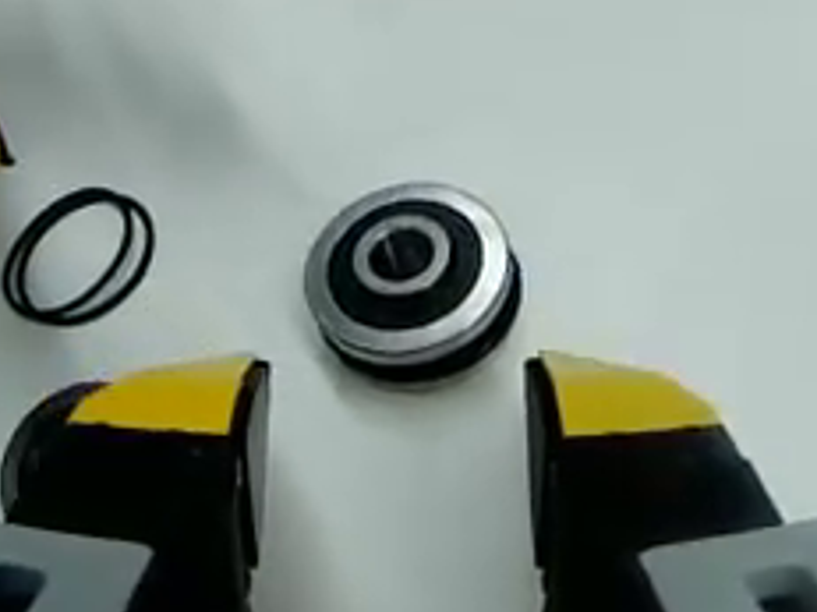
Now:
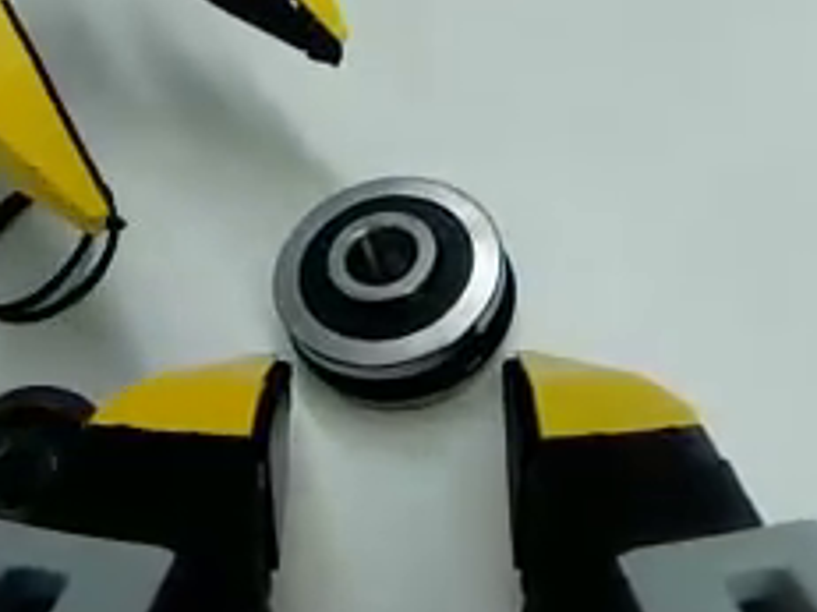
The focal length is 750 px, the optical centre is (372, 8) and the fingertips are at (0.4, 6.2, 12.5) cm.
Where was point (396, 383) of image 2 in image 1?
[416, 367]
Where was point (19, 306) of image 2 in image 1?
[64, 309]
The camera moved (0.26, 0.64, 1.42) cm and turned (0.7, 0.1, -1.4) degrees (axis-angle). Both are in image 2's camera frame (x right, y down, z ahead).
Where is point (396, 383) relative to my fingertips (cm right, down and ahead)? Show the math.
Same point in image 1: (416, 367)
Lens distortion: too large to triangulate
Estimated depth ≈ 11.4 cm
Right of the camera ≈ 0.4 cm
Down from the camera ≈ 6.2 cm
From the fingertips = (right, down, depth) − fingertips = (0.4, 6.2, 11.4) − (0.4, 6.2, 12.5) = (0.0, 0.0, -1.1) cm
Between the fingers? yes
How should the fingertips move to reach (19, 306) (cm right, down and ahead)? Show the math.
Same point in image 1: (64, 309)
Lens distortion: too large to triangulate
Estimated depth ≈ 15.2 cm
Right of the camera ≈ -8.3 cm
Down from the camera ≈ 7.0 cm
From the fingertips = (right, down, depth) − fingertips = (-8.3, 7.0, 15.2) − (0.4, 6.2, 12.5) = (-8.7, 0.8, 2.7) cm
Between the fingers? no
